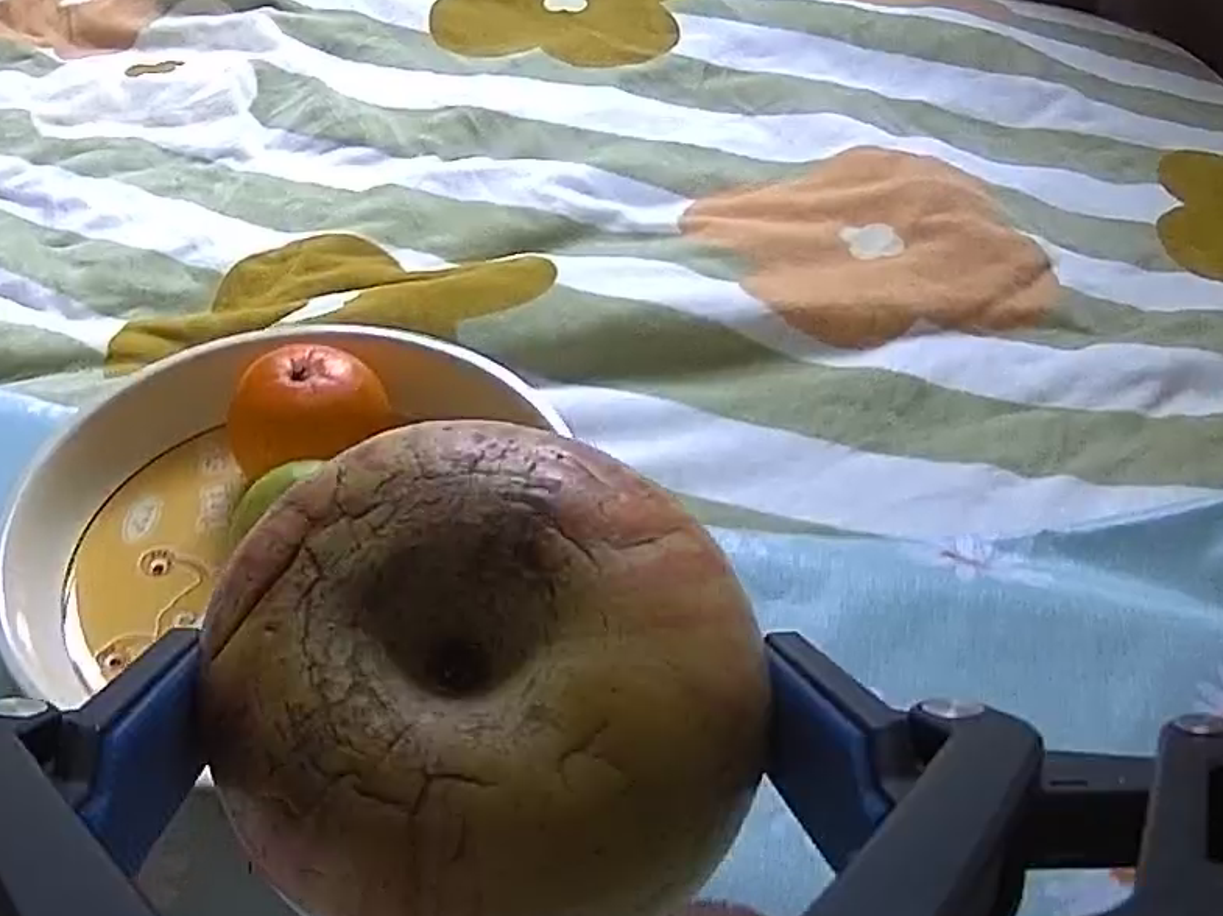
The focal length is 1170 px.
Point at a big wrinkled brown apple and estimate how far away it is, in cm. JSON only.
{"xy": [482, 670], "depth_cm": 11.5}
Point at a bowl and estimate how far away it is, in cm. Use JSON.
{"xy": [84, 580], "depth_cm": 38.2}
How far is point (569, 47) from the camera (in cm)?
108.8
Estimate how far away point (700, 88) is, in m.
1.03
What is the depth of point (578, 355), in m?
0.74
